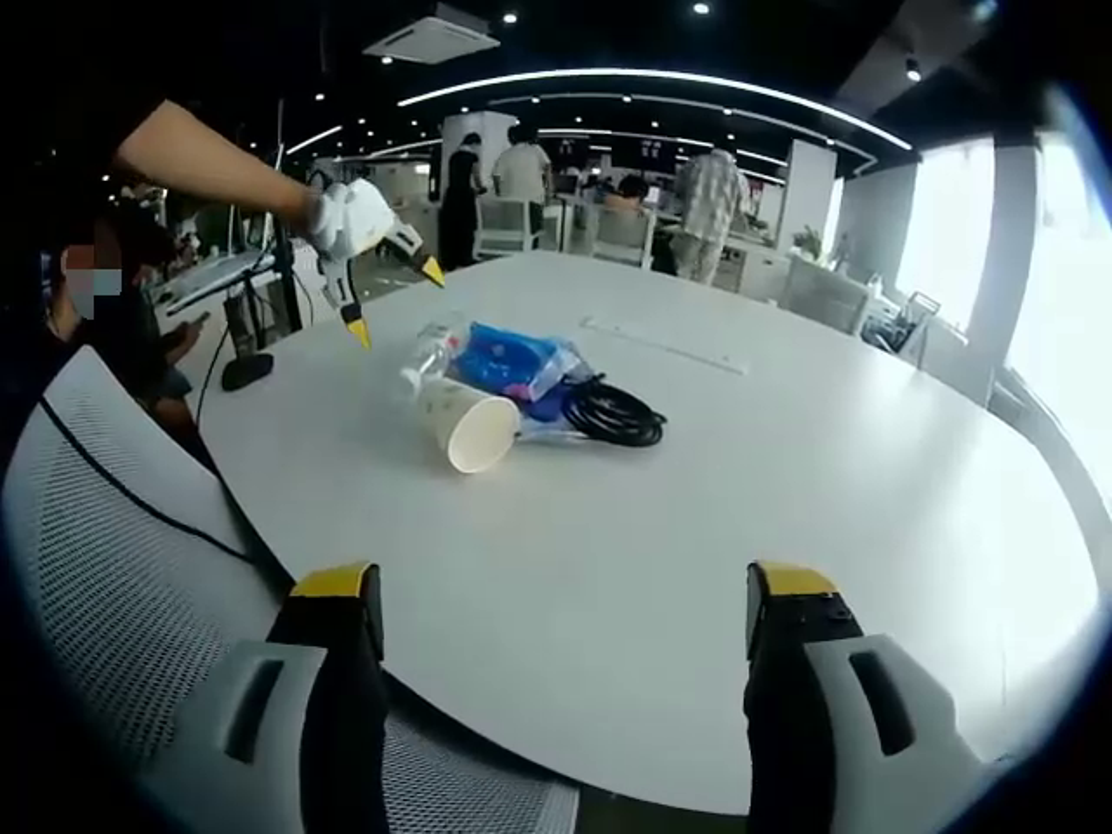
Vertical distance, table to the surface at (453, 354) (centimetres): 3.1
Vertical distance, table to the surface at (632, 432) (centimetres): 1.9
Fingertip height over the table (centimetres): 11.7
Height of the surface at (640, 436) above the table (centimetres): 1.6
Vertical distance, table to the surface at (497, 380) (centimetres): 2.2
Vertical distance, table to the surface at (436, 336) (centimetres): 4.8
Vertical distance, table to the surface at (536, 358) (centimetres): 4.6
